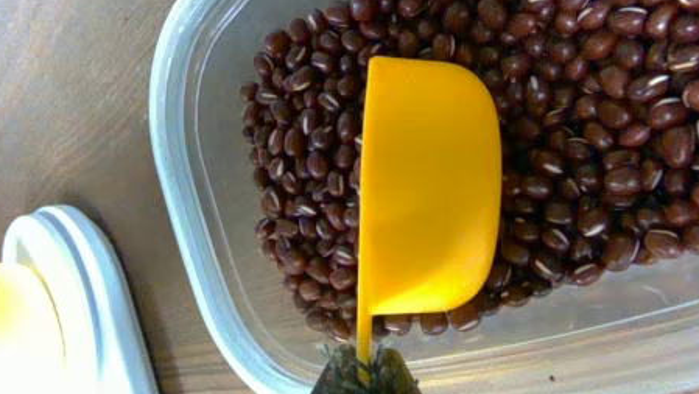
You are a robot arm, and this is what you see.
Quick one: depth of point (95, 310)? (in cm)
Somewhere near 32.2 cm.

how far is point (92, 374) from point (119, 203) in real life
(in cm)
Around 10.8 cm.

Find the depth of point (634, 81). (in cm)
Roughly 9.9 cm from the viewpoint.

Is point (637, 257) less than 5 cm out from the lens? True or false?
False

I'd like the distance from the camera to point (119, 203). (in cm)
About 34.0 cm.

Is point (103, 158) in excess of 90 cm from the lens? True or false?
False

